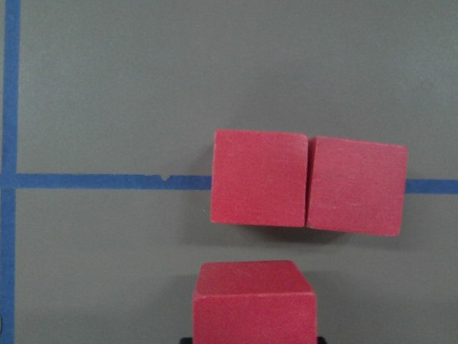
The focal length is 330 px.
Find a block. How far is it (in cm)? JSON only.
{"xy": [356, 177], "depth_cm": 18.3}
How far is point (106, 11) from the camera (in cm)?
22.6
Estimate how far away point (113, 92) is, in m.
0.23
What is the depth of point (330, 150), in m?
0.18
